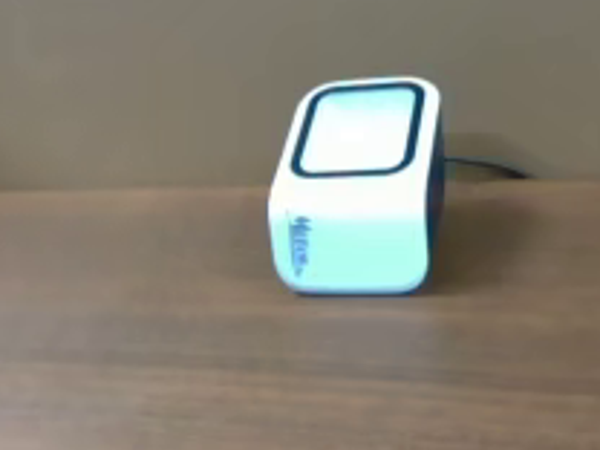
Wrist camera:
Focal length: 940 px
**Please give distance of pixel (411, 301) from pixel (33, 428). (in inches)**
8.1 in

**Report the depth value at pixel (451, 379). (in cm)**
44.0 cm

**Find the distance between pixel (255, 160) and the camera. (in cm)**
69.6 cm

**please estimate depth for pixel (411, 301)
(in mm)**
509 mm

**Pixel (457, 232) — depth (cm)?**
57.6 cm

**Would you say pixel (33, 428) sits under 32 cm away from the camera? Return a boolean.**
false

